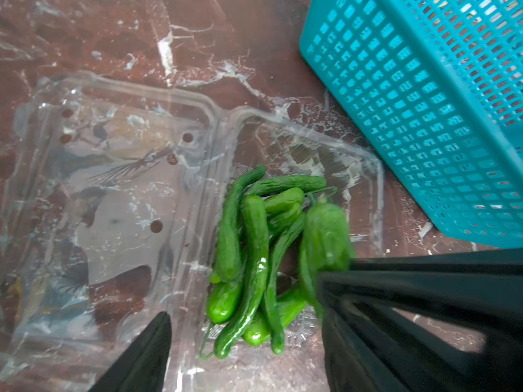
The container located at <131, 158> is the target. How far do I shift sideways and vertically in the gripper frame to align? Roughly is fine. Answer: Left: 9 centimetres; up: 3 centimetres.
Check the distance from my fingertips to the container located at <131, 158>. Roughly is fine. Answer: 14 centimetres.
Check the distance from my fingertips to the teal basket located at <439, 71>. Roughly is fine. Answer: 20 centimetres.
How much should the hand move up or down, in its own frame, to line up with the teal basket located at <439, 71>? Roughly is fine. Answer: Up: 9 centimetres.
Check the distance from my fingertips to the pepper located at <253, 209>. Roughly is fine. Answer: 7 centimetres.
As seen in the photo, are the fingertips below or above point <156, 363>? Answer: Above.
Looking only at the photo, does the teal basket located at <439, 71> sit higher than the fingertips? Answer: Yes.
